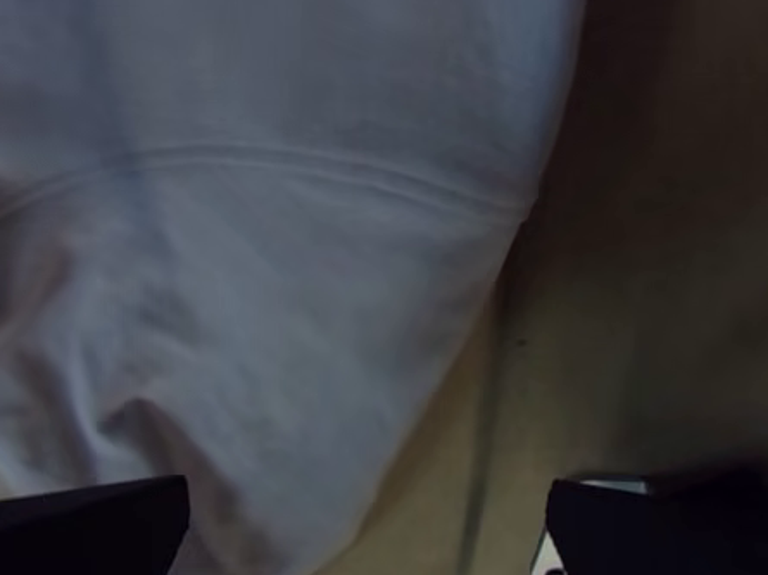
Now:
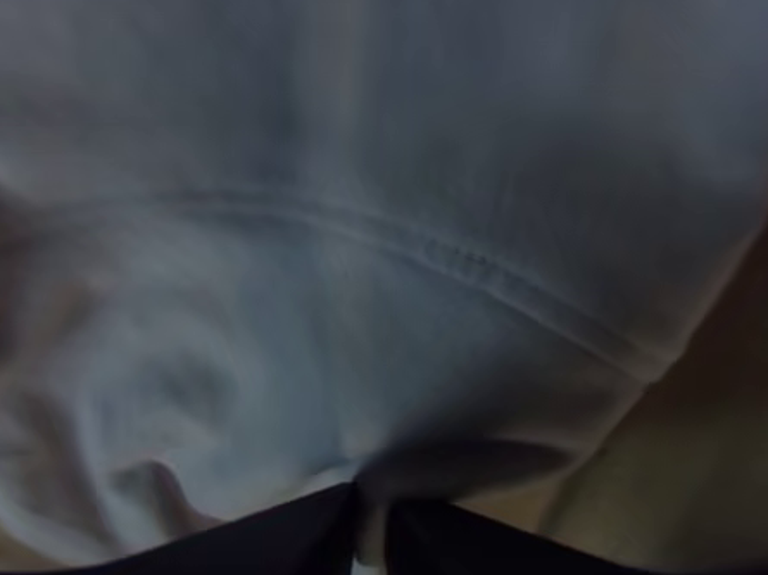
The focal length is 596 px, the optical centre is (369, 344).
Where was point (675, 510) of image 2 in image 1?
[611, 398]
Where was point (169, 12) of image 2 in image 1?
[102, 11]
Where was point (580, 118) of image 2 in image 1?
[411, 30]
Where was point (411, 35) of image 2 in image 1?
out of view
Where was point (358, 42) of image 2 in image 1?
[234, 7]
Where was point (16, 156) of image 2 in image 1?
out of view
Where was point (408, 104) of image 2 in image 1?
[277, 46]
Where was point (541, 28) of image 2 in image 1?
out of view
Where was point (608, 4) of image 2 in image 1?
out of view
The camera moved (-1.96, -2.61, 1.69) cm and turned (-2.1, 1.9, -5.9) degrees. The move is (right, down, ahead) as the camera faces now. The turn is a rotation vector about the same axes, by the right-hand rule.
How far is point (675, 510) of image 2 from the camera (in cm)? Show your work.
In image 1: (611, 398)
Lens distortion: too large to triangulate
Estimated depth ≈ 12.8 cm
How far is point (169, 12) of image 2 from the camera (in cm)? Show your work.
In image 1: (102, 11)
Lens distortion: too large to triangulate
Estimated depth ≈ 7.6 cm
